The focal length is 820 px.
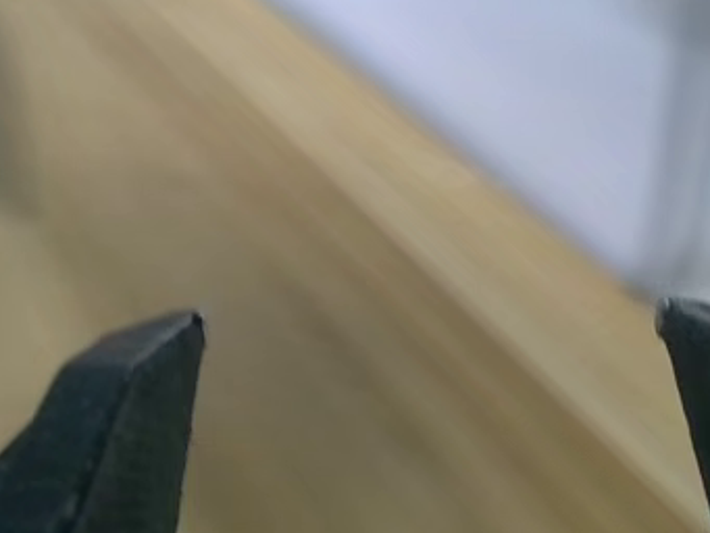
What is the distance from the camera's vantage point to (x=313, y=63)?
44.8 cm

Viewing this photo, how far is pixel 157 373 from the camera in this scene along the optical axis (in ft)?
0.272

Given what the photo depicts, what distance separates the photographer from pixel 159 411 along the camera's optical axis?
83 millimetres

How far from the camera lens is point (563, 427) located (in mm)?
279

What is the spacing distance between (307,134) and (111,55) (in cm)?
13.9

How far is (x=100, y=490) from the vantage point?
6.7 cm

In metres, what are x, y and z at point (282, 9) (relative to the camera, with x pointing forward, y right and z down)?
(0.488, -0.044, -0.155)

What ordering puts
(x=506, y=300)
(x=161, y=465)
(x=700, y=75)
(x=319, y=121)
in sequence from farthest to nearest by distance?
(x=319, y=121) > (x=506, y=300) > (x=700, y=75) > (x=161, y=465)

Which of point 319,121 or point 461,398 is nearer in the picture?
point 461,398

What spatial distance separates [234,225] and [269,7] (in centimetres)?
19.9

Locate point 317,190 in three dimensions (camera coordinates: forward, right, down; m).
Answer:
(0.370, -0.017, -0.035)

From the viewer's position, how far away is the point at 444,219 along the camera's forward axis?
35.4 centimetres

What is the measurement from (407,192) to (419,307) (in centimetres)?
7.0

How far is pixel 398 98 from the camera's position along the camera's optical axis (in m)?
0.415

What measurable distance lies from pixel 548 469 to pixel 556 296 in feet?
0.254

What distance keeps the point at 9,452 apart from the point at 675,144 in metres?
0.243

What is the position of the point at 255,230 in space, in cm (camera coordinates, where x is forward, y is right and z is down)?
(35.2, -4.3, -1.6)

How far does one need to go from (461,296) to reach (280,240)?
81 mm

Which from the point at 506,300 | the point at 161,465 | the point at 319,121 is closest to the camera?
the point at 161,465

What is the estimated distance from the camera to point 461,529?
255 millimetres

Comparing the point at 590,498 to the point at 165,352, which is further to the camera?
the point at 590,498

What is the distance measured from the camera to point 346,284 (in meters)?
0.329

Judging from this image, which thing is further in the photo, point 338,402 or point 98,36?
point 98,36
